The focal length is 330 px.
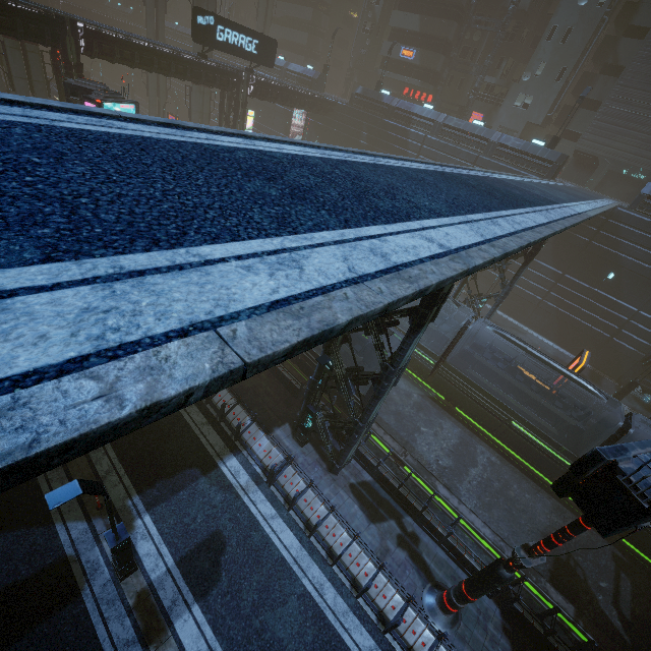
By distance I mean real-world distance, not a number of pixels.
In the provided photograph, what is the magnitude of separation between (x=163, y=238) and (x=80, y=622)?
1235cm

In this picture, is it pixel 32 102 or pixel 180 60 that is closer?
pixel 32 102

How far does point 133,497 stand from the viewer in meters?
11.6

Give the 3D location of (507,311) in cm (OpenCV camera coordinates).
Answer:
(1844, -139, 3306)

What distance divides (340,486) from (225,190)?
13637mm

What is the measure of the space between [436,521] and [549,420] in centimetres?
1093

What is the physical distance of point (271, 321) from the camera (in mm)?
1796

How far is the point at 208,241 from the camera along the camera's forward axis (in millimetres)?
2367

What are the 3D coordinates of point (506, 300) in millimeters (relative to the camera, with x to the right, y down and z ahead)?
(18218, -2515, 32844)

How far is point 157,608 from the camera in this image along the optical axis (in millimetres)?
9523

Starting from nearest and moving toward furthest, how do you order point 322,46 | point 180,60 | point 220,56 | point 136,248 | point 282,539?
point 136,248, point 282,539, point 180,60, point 220,56, point 322,46

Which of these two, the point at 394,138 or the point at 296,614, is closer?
the point at 296,614

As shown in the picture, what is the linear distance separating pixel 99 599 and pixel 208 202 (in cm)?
1232

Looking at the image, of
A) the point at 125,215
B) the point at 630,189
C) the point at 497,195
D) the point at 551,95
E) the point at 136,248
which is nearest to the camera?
the point at 136,248

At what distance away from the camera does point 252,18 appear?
2734 inches

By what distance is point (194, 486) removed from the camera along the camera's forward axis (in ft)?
40.7

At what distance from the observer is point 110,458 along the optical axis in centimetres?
1238

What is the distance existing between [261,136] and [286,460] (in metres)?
11.6

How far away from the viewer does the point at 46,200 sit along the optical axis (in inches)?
86.2

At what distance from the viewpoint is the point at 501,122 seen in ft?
128

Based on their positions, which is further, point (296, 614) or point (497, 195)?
point (296, 614)

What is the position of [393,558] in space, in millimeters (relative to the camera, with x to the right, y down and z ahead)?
(2565, 8853, 12344)

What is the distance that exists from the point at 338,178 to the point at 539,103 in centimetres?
4517
